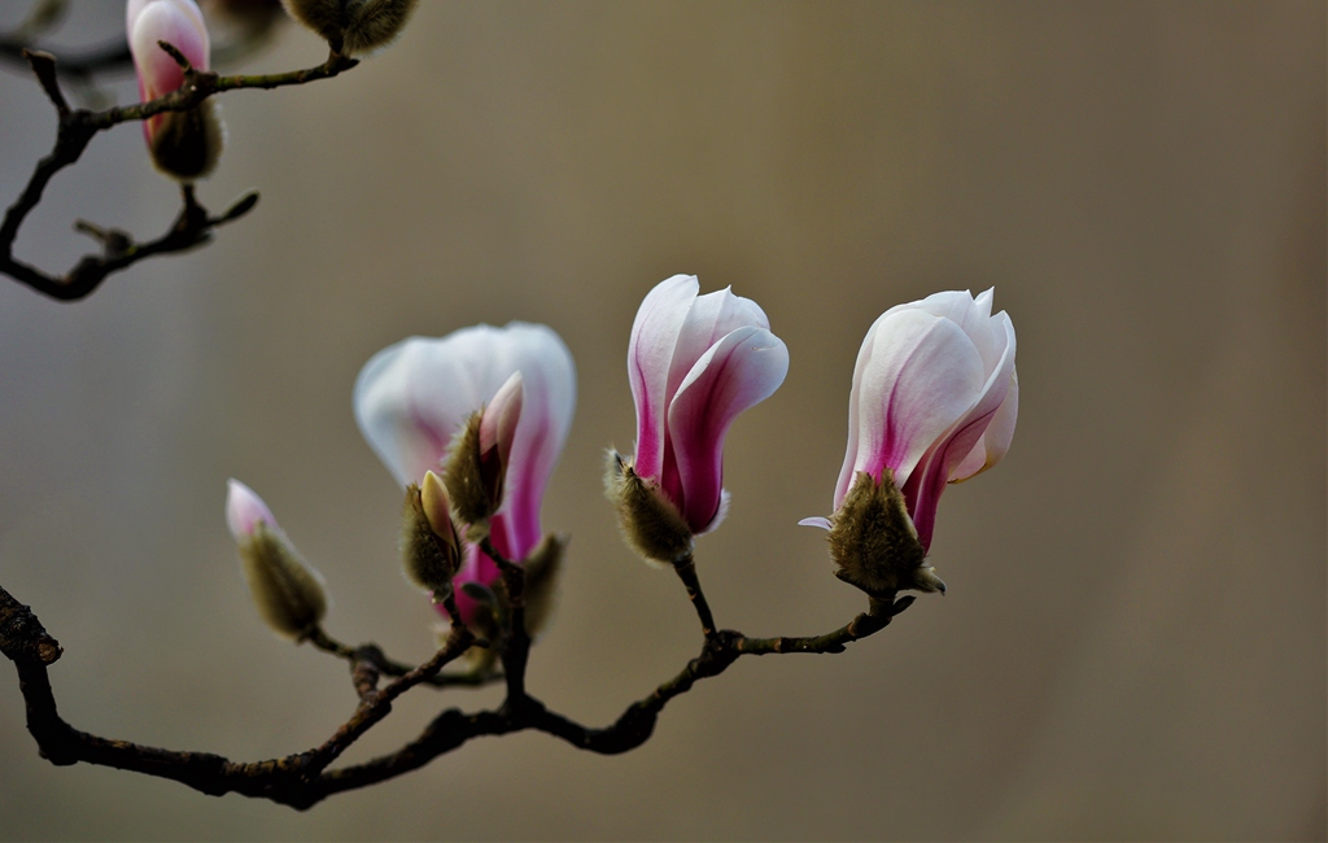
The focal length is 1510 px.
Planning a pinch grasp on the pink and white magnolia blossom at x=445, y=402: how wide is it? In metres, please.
Maybe 0.057 m.
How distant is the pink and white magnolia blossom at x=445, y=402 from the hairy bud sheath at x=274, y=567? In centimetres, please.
Roughly 6.3 cm in a straight line.
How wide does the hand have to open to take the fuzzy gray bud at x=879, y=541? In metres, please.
It's about 0.025 m across.
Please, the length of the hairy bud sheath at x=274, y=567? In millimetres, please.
Roughly 45 mm.
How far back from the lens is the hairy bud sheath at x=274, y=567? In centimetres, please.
39.7 cm, roughly.
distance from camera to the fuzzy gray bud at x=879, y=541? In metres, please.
0.314 m.
